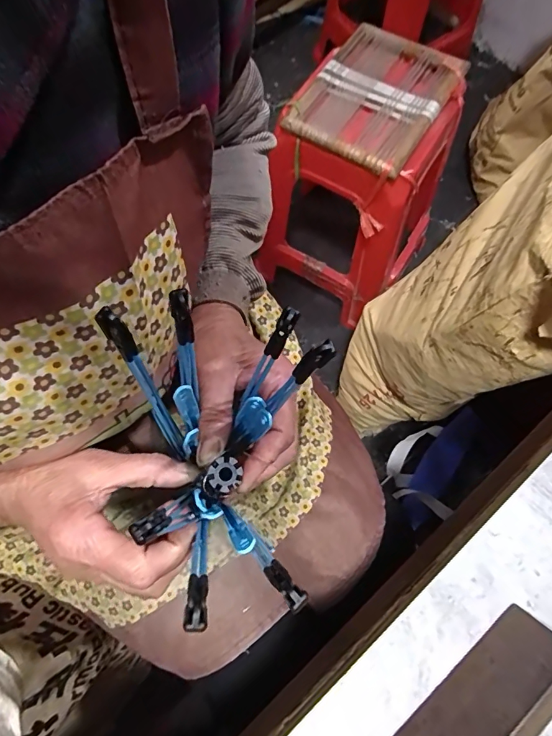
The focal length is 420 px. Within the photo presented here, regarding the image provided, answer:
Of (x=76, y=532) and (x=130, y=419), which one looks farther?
(x=130, y=419)

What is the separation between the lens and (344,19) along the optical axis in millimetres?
1413

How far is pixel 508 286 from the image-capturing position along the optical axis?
1.347 ft

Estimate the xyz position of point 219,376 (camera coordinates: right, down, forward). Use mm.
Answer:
(-37, 5, 272)

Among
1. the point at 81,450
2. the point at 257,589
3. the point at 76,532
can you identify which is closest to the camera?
the point at 76,532

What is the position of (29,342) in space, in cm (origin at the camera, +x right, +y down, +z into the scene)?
(-11.4, -1.2, 19.3)

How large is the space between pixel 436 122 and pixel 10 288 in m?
0.844

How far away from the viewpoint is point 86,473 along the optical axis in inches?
10.23

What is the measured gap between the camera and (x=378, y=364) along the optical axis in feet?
2.625

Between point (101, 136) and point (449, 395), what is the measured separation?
0.565 m

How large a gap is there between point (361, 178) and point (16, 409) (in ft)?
2.370

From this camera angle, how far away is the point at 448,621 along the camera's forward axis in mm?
248

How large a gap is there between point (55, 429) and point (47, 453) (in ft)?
0.093

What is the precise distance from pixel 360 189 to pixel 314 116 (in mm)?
159

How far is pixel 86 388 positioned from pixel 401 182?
0.703 metres

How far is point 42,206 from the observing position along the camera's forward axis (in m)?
0.158

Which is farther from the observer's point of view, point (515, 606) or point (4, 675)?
point (4, 675)

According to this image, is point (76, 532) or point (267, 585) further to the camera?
point (267, 585)

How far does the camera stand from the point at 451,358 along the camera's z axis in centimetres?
54.1

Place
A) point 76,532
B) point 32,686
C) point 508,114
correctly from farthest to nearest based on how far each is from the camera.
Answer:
point 508,114, point 32,686, point 76,532

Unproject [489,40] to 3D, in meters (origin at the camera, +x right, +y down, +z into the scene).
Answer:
(0.804, -1.232, 1.571)

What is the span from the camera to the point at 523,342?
43.5 cm

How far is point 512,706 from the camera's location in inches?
8.57
